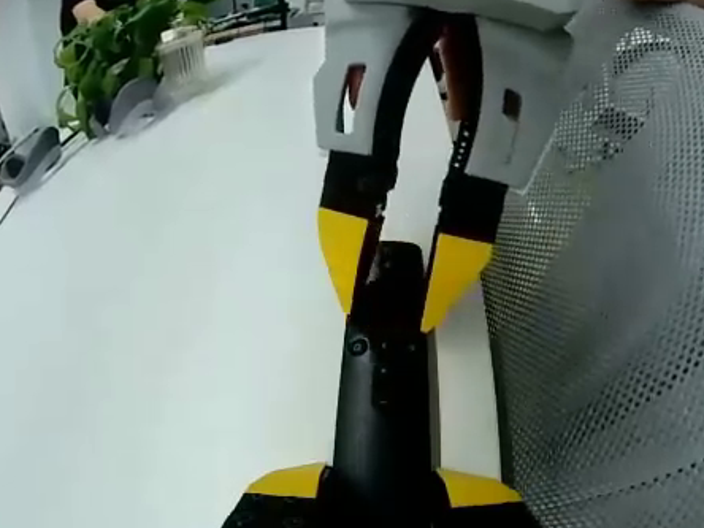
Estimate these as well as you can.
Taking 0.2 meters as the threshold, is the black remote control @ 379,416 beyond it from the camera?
No
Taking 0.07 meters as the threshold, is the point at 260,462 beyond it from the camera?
Yes
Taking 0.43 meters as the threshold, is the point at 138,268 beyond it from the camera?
No
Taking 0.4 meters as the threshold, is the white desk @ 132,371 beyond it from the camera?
No
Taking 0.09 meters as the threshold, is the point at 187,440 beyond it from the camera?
Yes
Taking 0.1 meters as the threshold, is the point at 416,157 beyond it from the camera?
Yes
